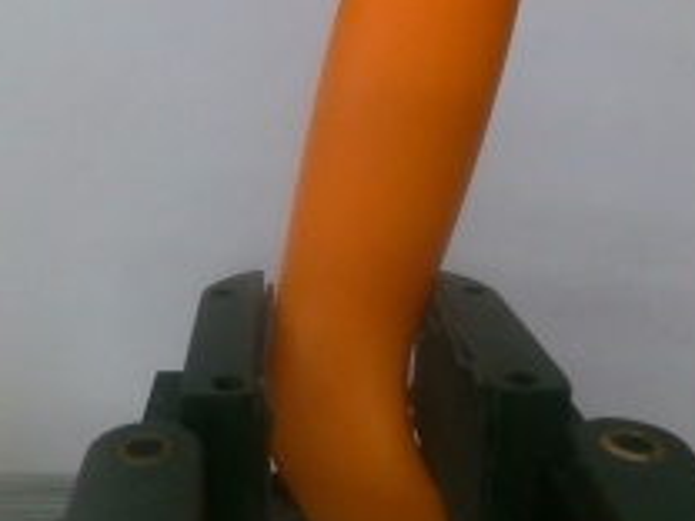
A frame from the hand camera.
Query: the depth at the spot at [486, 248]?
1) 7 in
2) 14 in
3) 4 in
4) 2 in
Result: 1
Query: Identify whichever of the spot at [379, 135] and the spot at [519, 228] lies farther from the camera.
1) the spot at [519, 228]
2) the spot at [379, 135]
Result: 1
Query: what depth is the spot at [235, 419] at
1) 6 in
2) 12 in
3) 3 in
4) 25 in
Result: 3
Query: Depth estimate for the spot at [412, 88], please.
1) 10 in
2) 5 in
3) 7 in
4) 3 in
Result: 4
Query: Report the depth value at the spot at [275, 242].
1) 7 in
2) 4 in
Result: 1
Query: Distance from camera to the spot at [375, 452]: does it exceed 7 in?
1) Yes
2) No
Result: 2
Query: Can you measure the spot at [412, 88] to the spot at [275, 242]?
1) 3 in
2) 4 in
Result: 2
